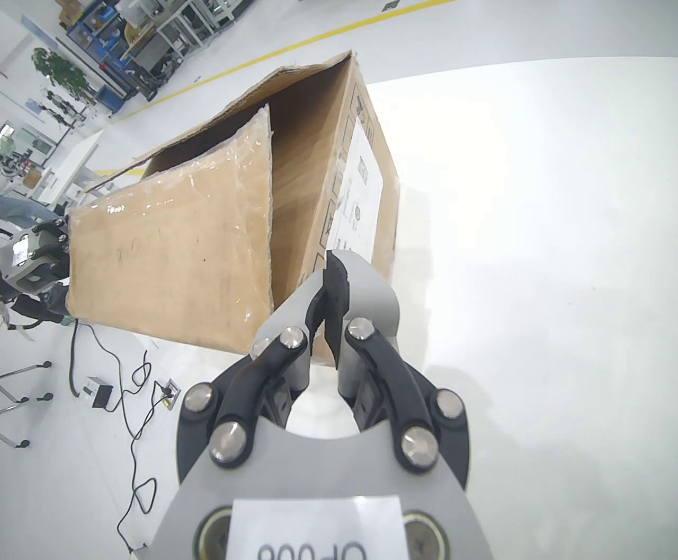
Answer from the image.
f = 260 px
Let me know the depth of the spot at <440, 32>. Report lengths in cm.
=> ~135 centimetres
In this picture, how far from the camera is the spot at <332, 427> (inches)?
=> ~10 inches
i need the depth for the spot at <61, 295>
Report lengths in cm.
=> ~165 centimetres
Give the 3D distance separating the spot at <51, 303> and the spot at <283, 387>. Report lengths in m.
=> ~2.46 metres
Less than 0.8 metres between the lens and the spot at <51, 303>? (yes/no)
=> no
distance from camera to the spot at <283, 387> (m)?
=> ~0.08 metres
